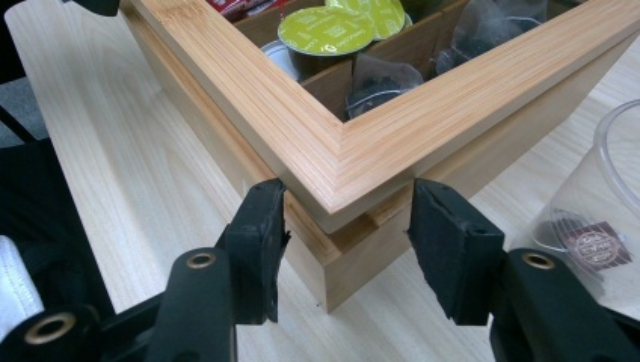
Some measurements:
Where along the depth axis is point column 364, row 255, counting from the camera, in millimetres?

Roughly 124mm.

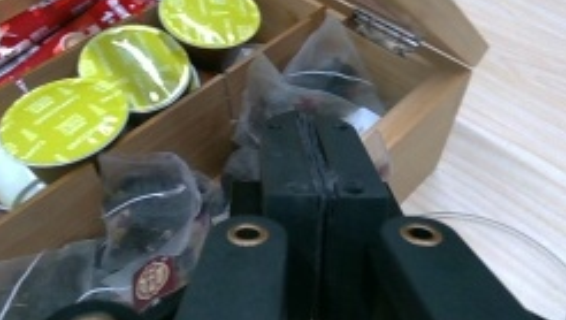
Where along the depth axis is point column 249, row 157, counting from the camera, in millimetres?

Roughly 231mm.

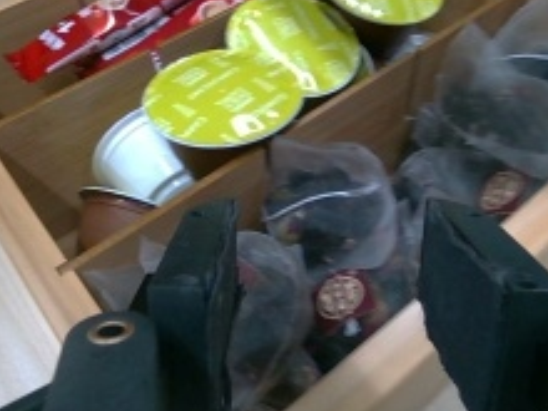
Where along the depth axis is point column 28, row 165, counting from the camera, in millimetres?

Roughly 199mm.

